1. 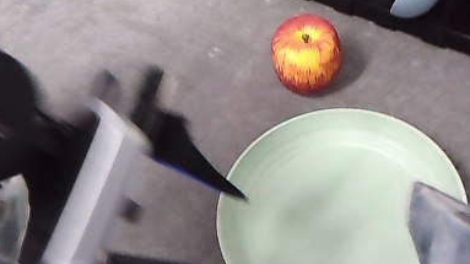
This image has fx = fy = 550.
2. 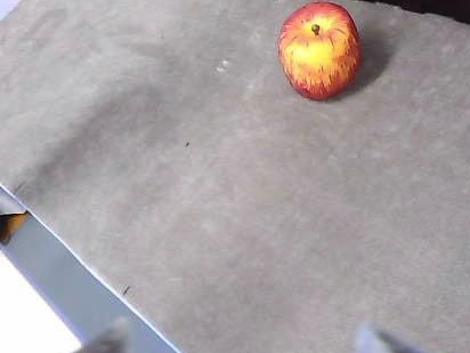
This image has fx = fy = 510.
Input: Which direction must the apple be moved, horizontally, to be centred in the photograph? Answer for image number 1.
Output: left
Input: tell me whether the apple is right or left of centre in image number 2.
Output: right
